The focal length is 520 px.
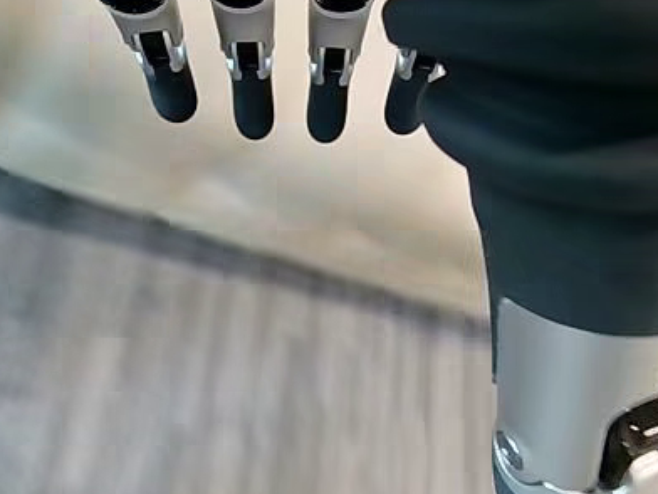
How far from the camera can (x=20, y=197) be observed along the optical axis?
54.4 cm

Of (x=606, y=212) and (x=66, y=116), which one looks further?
(x=66, y=116)

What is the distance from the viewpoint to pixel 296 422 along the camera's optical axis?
73.2 cm

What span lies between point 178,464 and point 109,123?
408 mm

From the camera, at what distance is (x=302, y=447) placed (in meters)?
0.734

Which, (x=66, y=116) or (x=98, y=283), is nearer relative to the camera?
(x=66, y=116)

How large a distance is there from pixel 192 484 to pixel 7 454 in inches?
8.26

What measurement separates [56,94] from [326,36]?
13.37 inches

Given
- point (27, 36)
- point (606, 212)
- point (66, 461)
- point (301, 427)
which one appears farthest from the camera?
point (301, 427)

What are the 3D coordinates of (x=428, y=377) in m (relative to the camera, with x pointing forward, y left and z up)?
(0.917, -0.168, -0.221)

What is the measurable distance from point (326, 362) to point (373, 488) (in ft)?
0.663

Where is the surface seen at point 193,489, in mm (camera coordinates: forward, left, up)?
(625, 162, -289)

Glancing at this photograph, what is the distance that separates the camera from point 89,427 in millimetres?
558

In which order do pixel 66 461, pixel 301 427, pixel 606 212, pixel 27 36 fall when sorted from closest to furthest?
1. pixel 606 212
2. pixel 27 36
3. pixel 66 461
4. pixel 301 427

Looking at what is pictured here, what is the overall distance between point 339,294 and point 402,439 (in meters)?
0.253

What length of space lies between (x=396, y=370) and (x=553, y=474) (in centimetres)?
81.4

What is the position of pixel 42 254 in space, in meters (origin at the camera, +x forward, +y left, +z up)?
(0.551, 0.312, -0.008)

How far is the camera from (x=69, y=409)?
548 mm

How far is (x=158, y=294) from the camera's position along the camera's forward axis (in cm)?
62.8

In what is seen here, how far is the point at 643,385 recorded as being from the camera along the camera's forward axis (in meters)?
0.065

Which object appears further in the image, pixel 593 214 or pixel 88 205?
pixel 88 205

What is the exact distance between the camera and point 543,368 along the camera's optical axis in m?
0.070

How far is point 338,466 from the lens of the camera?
0.768m
